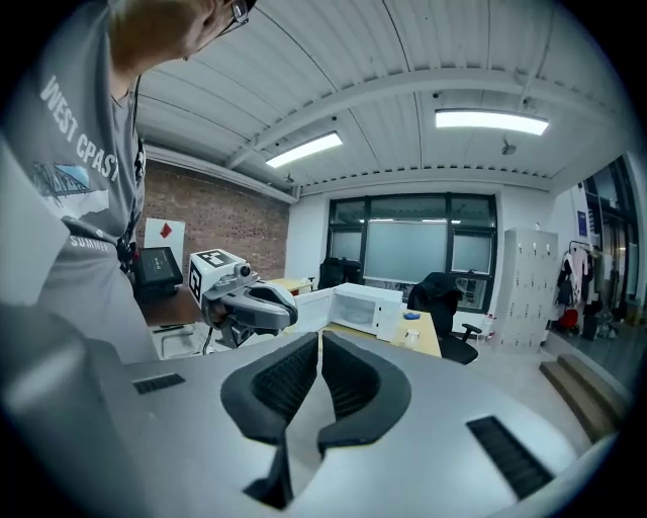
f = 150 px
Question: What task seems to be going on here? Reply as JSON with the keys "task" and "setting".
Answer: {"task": "a person is using or setting up hand-held grippers, with no object being gripped yet", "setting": "indoor workspace"}

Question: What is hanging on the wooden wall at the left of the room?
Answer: The wall at the left is brick, not wooden, and a white sheet with a red diamond shape is on it.

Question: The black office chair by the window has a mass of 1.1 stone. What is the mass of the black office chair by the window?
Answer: The black office chair by the window has a mass of 1.1 stone.

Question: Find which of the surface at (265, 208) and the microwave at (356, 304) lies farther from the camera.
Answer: the surface at (265, 208)

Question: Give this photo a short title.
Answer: Gripper's View of a Workspace

